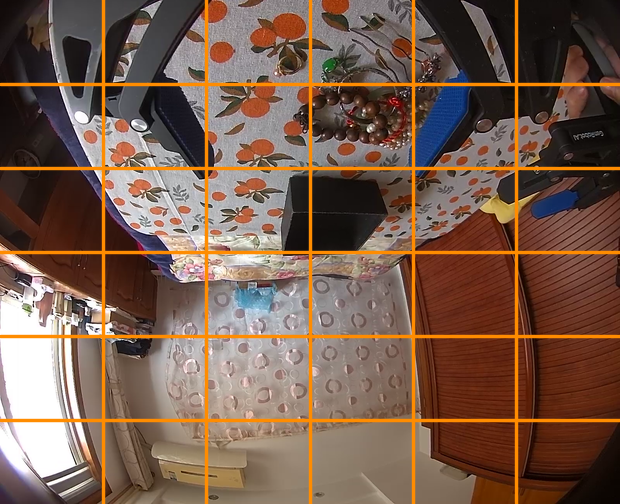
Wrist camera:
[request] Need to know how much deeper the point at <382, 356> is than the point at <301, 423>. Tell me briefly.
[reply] The gap is 0.37 metres.
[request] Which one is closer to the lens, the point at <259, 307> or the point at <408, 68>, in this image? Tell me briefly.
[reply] That would be the point at <408, 68>.
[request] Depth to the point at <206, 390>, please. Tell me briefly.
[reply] Approximately 1.64 metres.
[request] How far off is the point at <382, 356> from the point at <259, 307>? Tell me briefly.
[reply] Somewhere around 1.27 metres.
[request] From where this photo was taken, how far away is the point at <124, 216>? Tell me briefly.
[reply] Approximately 0.31 metres.
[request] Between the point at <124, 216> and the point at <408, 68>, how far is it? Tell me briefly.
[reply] They're about 0.44 metres apart.
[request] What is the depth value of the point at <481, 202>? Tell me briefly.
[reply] Around 0.40 metres.
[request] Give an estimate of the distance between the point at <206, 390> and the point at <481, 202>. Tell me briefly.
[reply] roughly 2.24 metres
